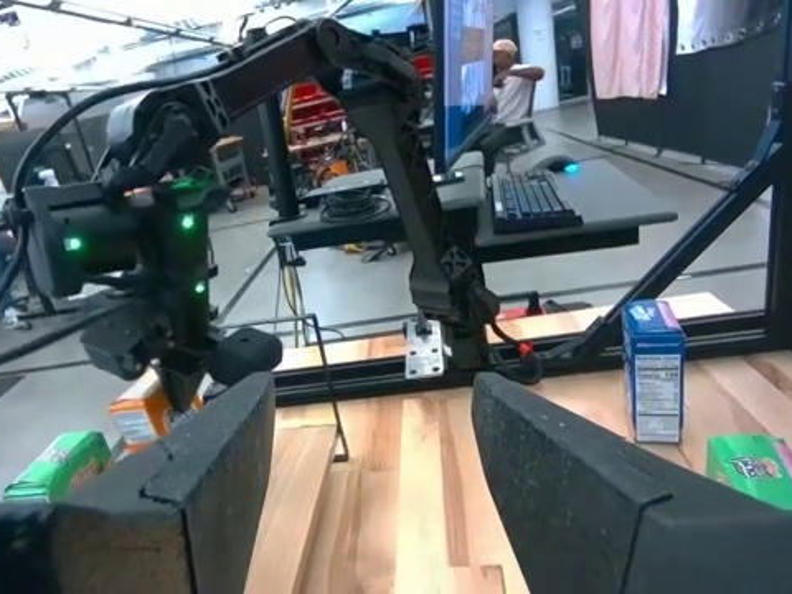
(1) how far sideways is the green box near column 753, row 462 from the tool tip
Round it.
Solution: right: 0.24 m
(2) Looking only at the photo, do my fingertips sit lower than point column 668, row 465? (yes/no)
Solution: no
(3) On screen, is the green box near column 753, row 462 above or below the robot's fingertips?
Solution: below
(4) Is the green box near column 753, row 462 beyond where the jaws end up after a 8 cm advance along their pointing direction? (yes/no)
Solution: yes
